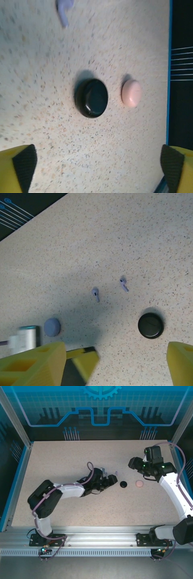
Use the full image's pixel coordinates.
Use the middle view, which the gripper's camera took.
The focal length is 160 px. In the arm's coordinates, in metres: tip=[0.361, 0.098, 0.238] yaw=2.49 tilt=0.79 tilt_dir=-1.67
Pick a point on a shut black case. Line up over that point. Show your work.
Shut black case: at (150, 325)
Where the gripper would land: (173, 329)
Offset right in the image ≈ -0.035 m
Offset up in the image ≈ 0.008 m
Image right, in the arm's axes = (cos(yaw), sin(yaw)) = (cos(2.49), sin(2.49)) = (-0.795, 0.606)
Image up, in the arm's axes = (-sin(yaw), cos(yaw)) = (-0.606, -0.795)
Move = offset right · image right + offset up · image up = -0.035 · (-0.795, 0.606) + 0.008 · (-0.606, -0.795) = (0.023, -0.028) m
Target = tip + move = (0.361, 0.098) + (0.023, -0.028) = (0.384, 0.070) m
Distance to move = √(0.023² + (-0.028)²) = 0.036 m
Lined up before moving (within 0.02 m)? 0.036 ≥ 0.02, so no
